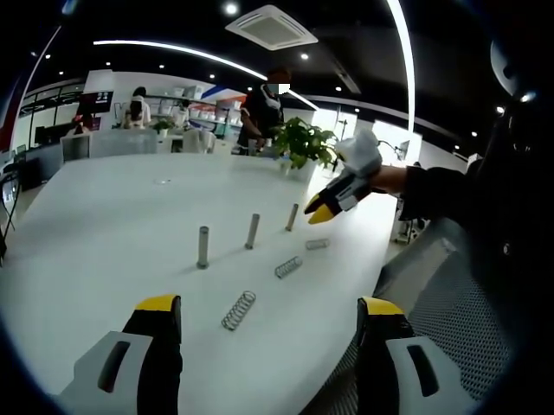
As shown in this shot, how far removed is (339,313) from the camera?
194 millimetres

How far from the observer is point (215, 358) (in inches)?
4.49

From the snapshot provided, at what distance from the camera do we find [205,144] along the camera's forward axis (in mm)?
2624

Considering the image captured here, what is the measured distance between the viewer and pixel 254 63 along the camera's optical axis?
11.338 feet

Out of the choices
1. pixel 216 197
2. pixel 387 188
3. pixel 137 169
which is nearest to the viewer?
pixel 387 188

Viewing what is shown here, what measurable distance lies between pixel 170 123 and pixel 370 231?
3796 millimetres

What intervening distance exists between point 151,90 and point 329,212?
5771 millimetres

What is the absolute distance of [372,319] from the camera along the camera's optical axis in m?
0.07

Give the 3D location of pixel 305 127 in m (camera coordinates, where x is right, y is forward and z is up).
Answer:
(0.129, 0.770, 0.398)

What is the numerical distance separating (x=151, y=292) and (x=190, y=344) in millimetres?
76

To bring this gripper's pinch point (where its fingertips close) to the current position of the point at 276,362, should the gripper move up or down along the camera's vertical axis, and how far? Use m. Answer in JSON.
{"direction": "down", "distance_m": 0.074}

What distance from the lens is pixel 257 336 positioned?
0.485ft

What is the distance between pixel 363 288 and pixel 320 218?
14.8 cm

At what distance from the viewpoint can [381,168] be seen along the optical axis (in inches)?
11.47

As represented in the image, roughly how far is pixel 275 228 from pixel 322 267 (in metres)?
0.14

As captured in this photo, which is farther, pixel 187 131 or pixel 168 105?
pixel 168 105

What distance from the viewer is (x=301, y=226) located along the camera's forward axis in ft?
1.37

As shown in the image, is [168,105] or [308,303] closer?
[308,303]

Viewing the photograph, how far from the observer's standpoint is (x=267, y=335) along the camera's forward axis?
0.500 feet

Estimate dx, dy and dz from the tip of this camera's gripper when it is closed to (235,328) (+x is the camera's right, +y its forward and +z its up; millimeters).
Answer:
(-44, 34, -53)

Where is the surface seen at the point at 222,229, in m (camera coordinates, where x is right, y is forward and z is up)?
(-0.100, 0.323, -0.028)

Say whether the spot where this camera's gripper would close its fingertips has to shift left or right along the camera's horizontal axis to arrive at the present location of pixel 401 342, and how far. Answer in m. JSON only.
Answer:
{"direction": "right", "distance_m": 0.050}

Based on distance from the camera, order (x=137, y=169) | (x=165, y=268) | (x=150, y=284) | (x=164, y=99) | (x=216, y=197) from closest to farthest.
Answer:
(x=150, y=284) → (x=165, y=268) → (x=216, y=197) → (x=137, y=169) → (x=164, y=99)

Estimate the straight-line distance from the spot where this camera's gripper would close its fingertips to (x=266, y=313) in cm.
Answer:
8.1

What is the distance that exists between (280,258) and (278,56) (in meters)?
4.61

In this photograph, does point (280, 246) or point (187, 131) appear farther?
point (187, 131)

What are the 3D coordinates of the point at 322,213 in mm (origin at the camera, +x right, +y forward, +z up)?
(83, 330, 0)
